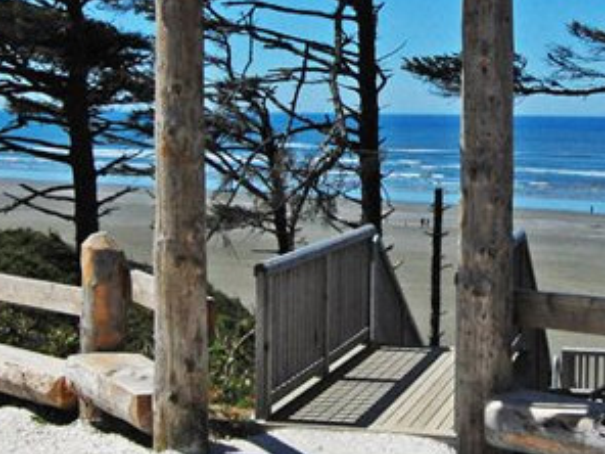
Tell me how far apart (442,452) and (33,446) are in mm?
2672

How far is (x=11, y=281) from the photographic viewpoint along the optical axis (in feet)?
28.8

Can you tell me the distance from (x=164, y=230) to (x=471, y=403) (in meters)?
2.16

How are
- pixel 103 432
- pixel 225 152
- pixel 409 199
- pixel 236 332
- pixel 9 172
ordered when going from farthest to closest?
pixel 9 172
pixel 409 199
pixel 225 152
pixel 236 332
pixel 103 432

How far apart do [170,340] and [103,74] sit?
11.7 meters

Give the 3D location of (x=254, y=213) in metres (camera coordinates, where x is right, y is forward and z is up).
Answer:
(-0.69, 17.21, 0.21)

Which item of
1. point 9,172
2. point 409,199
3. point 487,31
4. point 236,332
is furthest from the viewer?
point 9,172

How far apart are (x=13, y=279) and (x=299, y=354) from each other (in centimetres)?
222

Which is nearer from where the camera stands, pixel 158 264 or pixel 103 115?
pixel 158 264

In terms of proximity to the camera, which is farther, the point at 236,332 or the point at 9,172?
the point at 9,172

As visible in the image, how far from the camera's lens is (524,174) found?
5809cm

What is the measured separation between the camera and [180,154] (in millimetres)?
7213

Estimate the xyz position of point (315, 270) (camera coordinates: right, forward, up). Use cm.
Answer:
(11, 898, -33)

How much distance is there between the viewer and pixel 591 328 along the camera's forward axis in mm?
6368

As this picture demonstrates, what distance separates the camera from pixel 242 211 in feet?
56.0

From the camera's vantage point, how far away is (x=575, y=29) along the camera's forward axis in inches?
541

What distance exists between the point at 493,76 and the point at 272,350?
9.03 feet

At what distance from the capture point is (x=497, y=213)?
21.6 ft

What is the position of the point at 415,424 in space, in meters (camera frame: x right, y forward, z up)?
(0.80, 8.18, -1.37)

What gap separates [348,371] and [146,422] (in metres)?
2.56

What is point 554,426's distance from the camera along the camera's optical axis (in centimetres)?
639

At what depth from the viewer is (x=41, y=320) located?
1450cm

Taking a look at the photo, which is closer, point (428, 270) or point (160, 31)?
point (160, 31)
